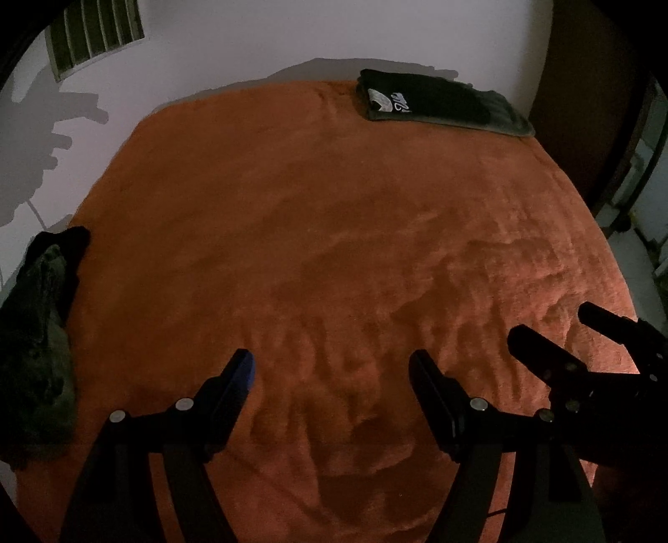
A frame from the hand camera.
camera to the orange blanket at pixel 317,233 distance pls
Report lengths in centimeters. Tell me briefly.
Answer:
The orange blanket at pixel 317,233 sits about 34.2 cm away.
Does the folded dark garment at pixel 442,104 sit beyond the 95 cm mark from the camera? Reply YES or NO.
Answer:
NO
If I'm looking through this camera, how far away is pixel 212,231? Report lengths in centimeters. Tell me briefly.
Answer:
It's roughly 35.5 cm from the lens.
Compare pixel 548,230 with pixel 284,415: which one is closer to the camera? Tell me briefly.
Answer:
Going with pixel 284,415.
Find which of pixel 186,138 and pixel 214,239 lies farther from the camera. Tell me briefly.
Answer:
The farther one is pixel 186,138.
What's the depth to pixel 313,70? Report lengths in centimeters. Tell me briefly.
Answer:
Looks like 80.6 cm.
